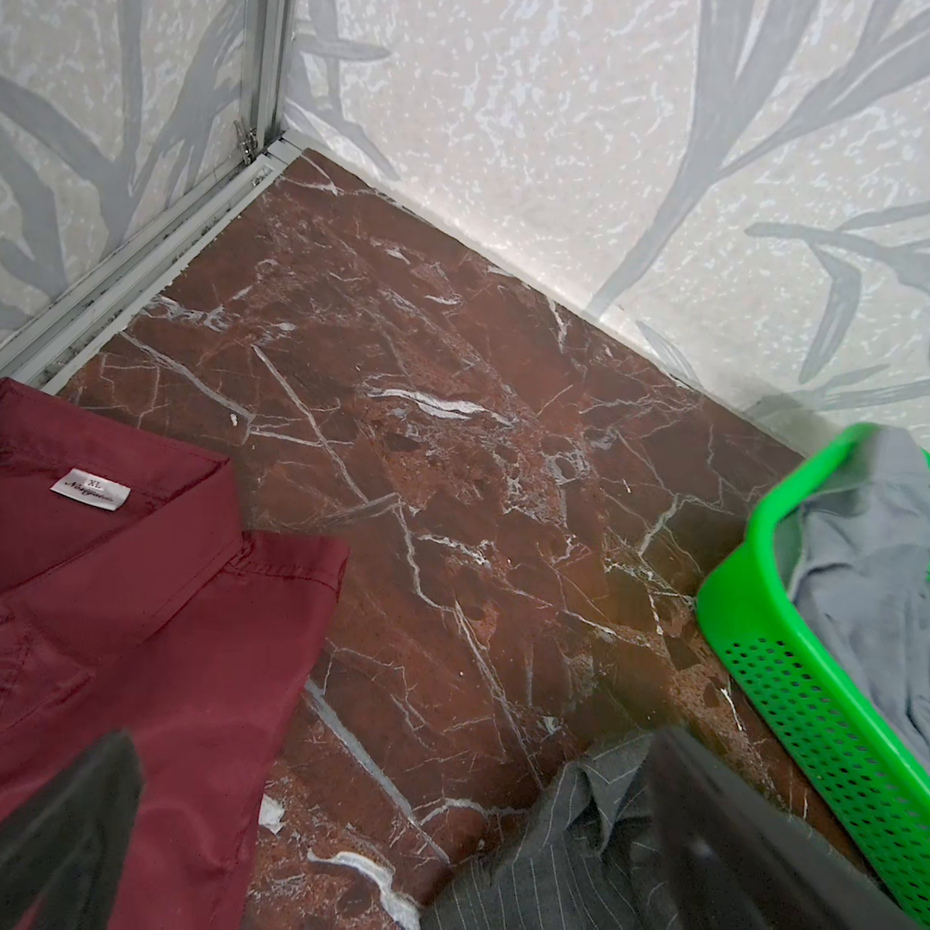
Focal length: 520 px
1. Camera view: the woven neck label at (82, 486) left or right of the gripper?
left
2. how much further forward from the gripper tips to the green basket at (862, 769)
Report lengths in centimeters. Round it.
14 cm
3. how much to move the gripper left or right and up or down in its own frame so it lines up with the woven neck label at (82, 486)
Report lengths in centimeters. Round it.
left 16 cm; down 5 cm
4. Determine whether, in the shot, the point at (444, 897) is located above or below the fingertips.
below
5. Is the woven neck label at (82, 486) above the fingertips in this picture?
yes
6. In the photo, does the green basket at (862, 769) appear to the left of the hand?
no
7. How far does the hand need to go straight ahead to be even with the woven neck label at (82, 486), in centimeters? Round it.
19 cm
